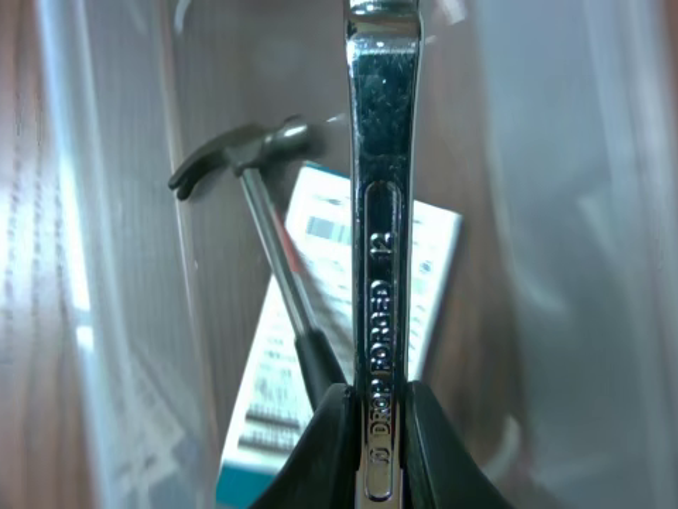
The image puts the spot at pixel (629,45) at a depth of 25.2 centimetres.
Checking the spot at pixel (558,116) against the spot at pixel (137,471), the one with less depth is the spot at pixel (137,471).
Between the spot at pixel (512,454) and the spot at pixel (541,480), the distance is 2.3 centimetres.
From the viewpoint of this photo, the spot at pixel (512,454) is 23.5 centimetres away.
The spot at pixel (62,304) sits 21.0 centimetres from the camera.
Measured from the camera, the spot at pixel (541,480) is 23.7 centimetres away.
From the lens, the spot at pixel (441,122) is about 23.6 centimetres away.
